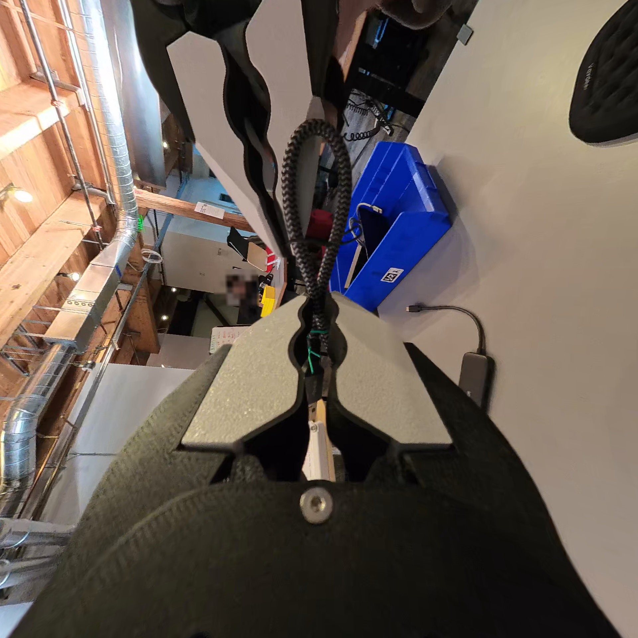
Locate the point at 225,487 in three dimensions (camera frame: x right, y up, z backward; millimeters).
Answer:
(-18, -32, -51)

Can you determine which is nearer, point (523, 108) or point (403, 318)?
point (523, 108)

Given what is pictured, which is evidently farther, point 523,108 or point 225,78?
point 523,108

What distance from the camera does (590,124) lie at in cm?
25.8

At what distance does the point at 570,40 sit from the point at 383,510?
513 mm

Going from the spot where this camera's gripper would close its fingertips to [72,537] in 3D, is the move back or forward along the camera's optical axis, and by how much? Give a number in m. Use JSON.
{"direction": "back", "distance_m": 0.094}

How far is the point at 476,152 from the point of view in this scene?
412mm

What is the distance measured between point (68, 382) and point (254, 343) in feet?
16.43

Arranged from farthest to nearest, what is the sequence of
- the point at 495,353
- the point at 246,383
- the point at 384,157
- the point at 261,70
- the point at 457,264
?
the point at 384,157 > the point at 457,264 > the point at 495,353 > the point at 261,70 > the point at 246,383

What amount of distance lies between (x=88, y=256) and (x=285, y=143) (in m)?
5.78

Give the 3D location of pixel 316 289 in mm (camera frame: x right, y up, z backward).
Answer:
(-1, 14, -128)

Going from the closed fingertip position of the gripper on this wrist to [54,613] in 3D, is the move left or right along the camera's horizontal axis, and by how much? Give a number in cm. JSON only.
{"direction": "left", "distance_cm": 4.0}

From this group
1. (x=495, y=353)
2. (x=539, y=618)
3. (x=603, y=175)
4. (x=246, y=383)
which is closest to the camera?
(x=539, y=618)

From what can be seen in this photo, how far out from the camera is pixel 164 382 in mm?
4471

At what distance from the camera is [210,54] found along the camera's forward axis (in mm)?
114

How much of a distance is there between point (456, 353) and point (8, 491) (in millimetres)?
3853

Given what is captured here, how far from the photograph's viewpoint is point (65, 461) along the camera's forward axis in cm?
345.3

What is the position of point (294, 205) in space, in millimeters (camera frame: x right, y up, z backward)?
(-10, 48, -114)

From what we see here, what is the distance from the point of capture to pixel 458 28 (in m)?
1.72

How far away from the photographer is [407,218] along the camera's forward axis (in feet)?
1.33

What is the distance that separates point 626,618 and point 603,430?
0.450 feet

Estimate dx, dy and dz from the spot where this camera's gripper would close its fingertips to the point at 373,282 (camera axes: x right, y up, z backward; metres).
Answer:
(0.109, 0.063, -0.394)

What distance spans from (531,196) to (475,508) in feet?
1.30

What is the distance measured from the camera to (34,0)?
2483mm

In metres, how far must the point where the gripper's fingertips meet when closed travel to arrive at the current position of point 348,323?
0.04

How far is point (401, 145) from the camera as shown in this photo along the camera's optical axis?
508 millimetres

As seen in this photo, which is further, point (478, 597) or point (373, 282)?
point (373, 282)
